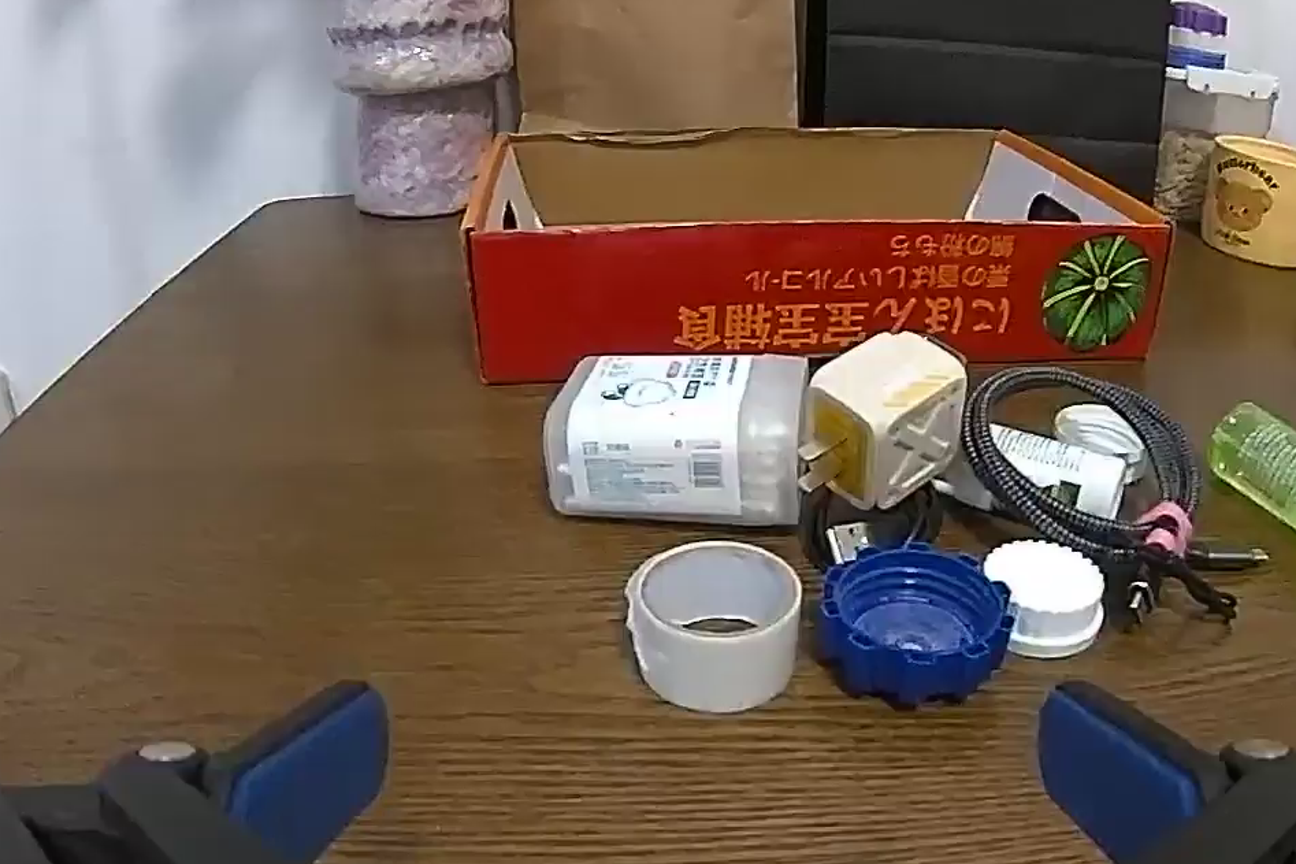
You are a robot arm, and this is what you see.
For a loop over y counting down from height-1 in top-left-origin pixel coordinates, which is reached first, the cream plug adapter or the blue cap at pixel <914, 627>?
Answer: The blue cap.
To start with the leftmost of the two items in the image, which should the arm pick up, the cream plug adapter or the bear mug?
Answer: The cream plug adapter.
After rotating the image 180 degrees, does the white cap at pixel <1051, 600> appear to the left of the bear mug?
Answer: No.
